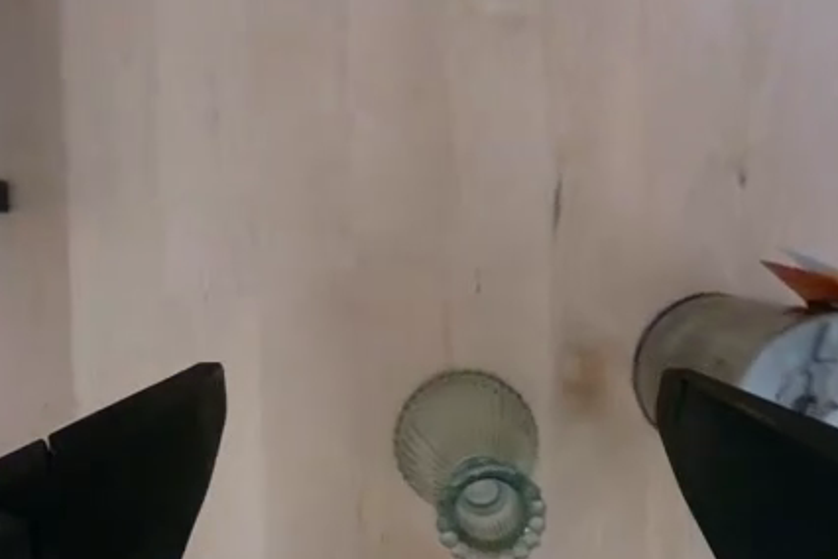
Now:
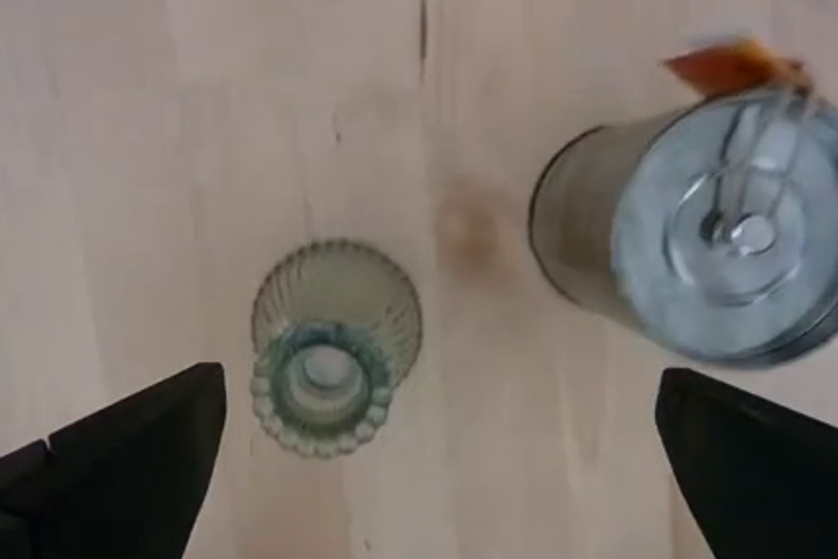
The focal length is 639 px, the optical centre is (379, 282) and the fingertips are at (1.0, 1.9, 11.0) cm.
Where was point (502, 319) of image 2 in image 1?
[605, 450]
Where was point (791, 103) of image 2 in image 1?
out of view
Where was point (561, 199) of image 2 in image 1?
[670, 360]
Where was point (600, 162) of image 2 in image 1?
[712, 344]
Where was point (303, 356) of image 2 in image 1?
[471, 486]
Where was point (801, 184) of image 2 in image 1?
out of view
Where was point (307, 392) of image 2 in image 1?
[474, 514]
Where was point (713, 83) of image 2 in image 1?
[807, 288]
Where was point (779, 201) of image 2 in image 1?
out of view
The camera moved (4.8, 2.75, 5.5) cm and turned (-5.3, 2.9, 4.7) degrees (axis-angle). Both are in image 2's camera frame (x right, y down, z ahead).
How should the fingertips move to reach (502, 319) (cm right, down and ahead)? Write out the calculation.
Same point in image 1: (605, 450)
Lens distortion: small
With the camera's turn undone = (605, 450) rotated by (5.3, -2.9, -4.7) degrees = (576, 369)
Shift in x = 576 - 502 = 74 px
Pixels from centre = 576 - 379 = 197 px
Depth = (focal length × move right - pixels from centre × move ahead) / shift = (639 × 4.8 - 197 × 5.5) / 74 = (3067.2 - 1083.5) / 74 = 1983.7 / 74 = 26.8 cm
Right of the camera = (x - centre x) × depth / focal length = (502 - 379) × 26.8 / 639 = 5.2 cm
Down from the camera = (y - centre y) × depth / focal length = (319 - 282) × 26.8 / 639 = 1.6 cm
Offset = (right, down, depth) - fingertips = (5.2, 1.6, 26.8) - (1.0, 1.9, 11.0) = (4.2, -0.3, 15.8) cm
Would closing now pinch that exact spot? no
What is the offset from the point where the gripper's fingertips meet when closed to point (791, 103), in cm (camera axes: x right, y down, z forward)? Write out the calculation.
Same point in image 1: out of view, so can't triangulate
Depth by eye ≈ 16.6 cm
Right of the camera ≈ 10.9 cm
Down from the camera ≈ -4.7 cm
Offset = (right, down, depth) - fingertips = (10.9, -4.7, 16.6) - (1.0, 1.9, 11.0) = (9.9, -6.6, 5.6) cm
Would closing now pinch that exact spot? no
